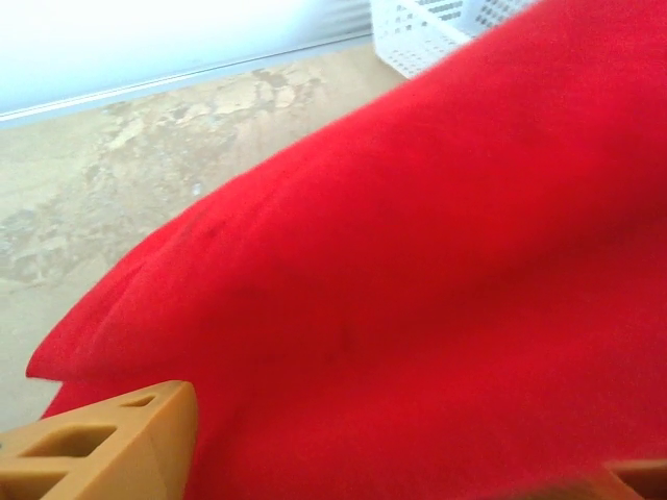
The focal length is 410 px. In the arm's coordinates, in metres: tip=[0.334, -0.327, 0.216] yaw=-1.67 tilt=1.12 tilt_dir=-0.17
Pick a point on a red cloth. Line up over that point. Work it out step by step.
Red cloth: pixel (415, 309)
Spot straight below the gripper: (287, 495)
Gap right in the image ~ 0.020 m
Gap up in the image ~ 0.019 m
Image right, in the arm's axes = (cos(yaw), sin(yaw)) = (cos(-1.67), sin(-1.67)) = (-0.099, -0.995)
Image up, in the arm's axes = (-sin(yaw), cos(yaw)) = (0.995, -0.099)
Move = gap right * image right + gap up * image up = 0.020 * (-0.099, -0.995) + 0.019 * (0.995, -0.099) = (0.017, -0.022) m
New position = tip + move = (0.334, -0.327) + (0.017, -0.022) = (0.351, -0.349) m
Length of the move = sqrt(0.017**2 + (-0.022)**2) = 0.028 m
Lined up already (within 0.02 m)? 0.028 >= 0.02, so no
